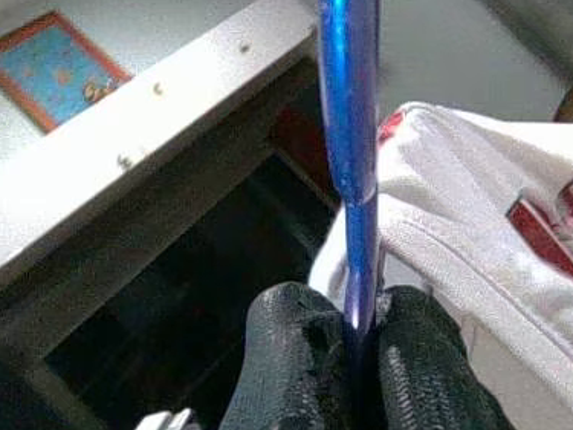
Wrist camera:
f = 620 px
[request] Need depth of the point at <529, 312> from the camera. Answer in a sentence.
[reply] I'd say 0.159 m.
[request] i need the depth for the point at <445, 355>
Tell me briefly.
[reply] Roughly 0.074 m from the viewpoint.
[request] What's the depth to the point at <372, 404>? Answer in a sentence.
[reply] Its depth is about 0.078 m.
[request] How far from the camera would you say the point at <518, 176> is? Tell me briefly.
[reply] Maybe 0.222 m.
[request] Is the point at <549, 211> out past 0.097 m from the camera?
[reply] Yes
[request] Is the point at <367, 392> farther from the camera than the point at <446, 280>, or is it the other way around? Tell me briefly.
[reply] The point at <446, 280>.
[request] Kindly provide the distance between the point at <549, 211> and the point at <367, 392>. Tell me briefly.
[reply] 0.166 m
